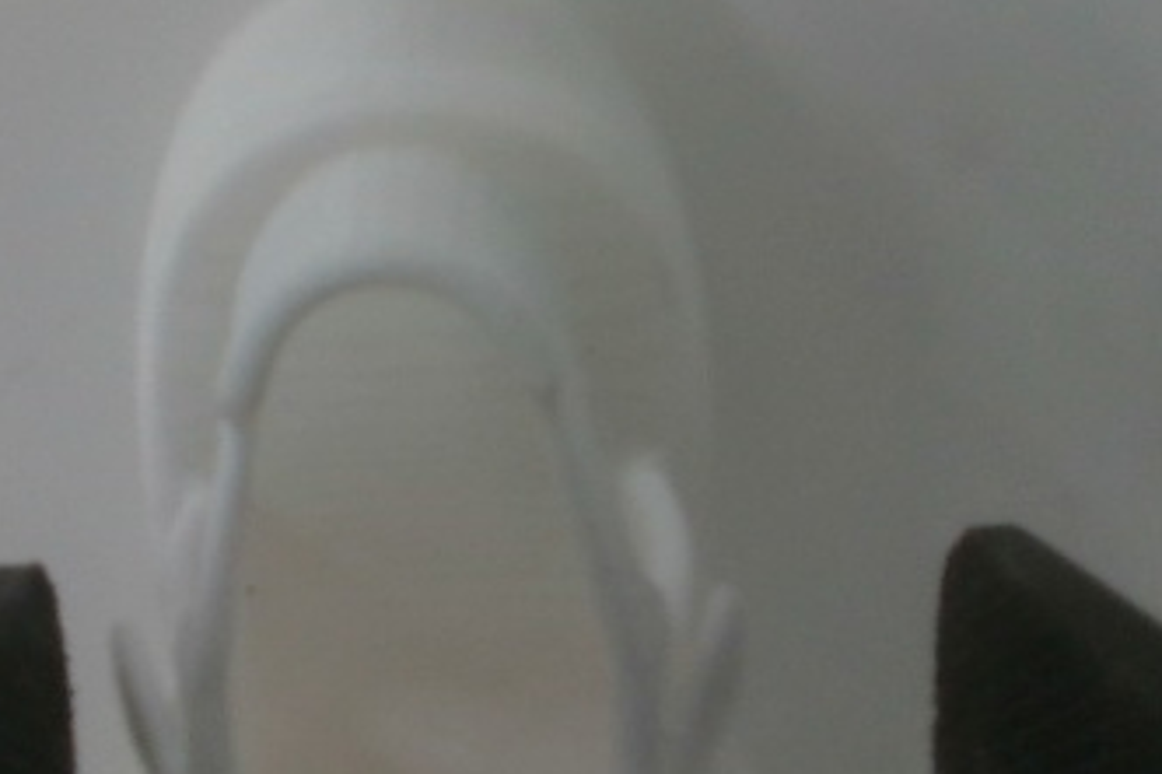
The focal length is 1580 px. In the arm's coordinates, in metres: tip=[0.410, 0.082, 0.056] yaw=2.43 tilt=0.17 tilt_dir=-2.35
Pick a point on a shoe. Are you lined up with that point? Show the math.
Shoe: pixel (414, 474)
Going straight down, the gripper lands at: (513, 453)
Gap right in the image ~ -0.010 m
Gap up in the image ~ -0.002 m
Image right, in the arm's axes = (cos(yaw), sin(yaw)) = (cos(2.43), sin(2.43)) = (-0.757, 0.653)
Image up, in the arm's axes = (-sin(yaw), cos(yaw)) = (-0.653, -0.757)
Move = gap right * image right + gap up * image up = -0.010 * (-0.757, 0.653) + (-0.002) * (-0.653, -0.757) = (0.009, -0.005) m
Target = tip + move = (0.410, 0.082) + (0.009, -0.005) = (0.419, 0.077) m
Distance to move = sqrt(0.009**2 + (-0.005)**2) = 0.010 m
Lined up (within 0.02 m)? 0.010 < 0.02, so yes
